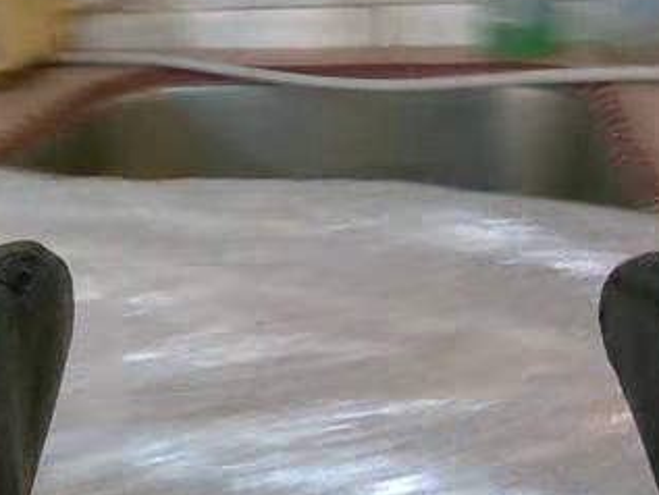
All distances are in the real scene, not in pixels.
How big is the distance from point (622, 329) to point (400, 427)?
136 mm

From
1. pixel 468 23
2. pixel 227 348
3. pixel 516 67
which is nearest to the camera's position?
pixel 227 348

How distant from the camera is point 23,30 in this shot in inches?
26.75

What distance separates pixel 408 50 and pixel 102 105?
0.888 ft

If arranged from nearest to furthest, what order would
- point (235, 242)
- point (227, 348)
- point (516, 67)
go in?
point (227, 348)
point (235, 242)
point (516, 67)

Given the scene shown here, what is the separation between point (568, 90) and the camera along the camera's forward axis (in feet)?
2.061

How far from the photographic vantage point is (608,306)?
10.6 centimetres

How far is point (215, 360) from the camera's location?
0.250m

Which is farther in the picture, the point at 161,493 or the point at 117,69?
the point at 117,69

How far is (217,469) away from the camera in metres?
0.234

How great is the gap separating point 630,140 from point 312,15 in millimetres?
339

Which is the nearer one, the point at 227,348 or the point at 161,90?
the point at 227,348

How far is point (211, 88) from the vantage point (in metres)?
0.705

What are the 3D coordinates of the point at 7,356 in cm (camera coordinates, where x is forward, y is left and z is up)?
(7.9, 3.1, -1.1)

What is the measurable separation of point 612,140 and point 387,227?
0.282 m

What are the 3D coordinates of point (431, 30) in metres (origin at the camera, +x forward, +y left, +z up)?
(0.745, -0.090, 0.194)

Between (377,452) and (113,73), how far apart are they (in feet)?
1.851

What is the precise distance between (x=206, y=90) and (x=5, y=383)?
64.9 centimetres

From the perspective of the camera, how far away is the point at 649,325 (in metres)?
0.095

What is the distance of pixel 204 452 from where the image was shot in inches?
9.29

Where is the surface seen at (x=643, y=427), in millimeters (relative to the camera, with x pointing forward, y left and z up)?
(99, -36, -21)

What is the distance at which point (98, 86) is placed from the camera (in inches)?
27.14

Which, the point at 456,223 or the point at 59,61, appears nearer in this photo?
the point at 456,223
